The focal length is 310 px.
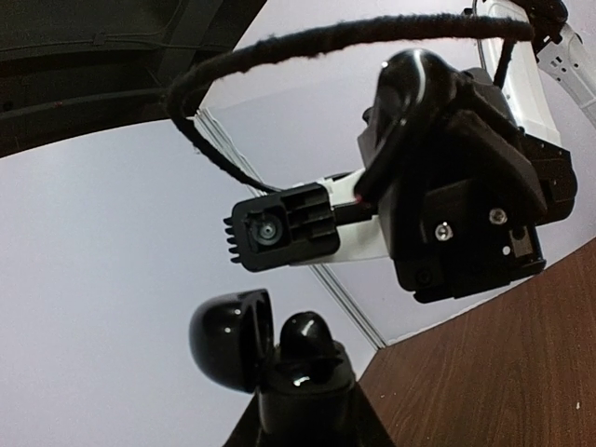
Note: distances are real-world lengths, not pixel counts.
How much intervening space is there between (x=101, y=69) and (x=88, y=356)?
2.702m

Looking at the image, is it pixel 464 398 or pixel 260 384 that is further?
pixel 464 398

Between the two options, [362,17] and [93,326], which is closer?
[93,326]

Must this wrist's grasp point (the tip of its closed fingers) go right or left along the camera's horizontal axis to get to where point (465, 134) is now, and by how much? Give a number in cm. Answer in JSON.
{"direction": "right", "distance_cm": 3.0}

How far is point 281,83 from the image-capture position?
30.86 inches

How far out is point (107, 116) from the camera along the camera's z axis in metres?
2.298

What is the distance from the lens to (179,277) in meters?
0.657

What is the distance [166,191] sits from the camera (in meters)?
0.757

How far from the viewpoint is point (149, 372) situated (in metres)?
0.505

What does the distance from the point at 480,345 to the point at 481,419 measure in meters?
0.186

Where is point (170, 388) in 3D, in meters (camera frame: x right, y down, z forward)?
(-0.260, 0.299, 0.512)

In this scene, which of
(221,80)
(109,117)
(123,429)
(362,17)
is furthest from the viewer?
(109,117)

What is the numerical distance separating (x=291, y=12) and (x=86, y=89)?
90.67 inches

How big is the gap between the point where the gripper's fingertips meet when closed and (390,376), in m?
0.641

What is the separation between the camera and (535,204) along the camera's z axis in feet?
0.281

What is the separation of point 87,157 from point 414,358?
935 mm

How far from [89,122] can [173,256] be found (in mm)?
2446

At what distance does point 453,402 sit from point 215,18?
3.112 m

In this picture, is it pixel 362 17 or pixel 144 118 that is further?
pixel 144 118

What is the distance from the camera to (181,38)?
2166mm

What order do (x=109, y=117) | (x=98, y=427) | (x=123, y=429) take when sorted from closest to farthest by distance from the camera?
(x=98, y=427) → (x=123, y=429) → (x=109, y=117)

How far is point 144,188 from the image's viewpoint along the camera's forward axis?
2.361ft

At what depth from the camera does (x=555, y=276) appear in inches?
18.21

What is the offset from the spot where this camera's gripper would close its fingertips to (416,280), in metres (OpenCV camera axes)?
(0.045, -0.033, 0.031)

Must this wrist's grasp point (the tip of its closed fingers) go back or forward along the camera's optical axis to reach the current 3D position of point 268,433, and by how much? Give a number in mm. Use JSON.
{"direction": "back", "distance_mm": 37}

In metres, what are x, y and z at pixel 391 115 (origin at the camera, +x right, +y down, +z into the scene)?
(0.018, -0.025, 0.061)

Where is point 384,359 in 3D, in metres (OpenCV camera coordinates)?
(0.201, 0.329, 0.752)
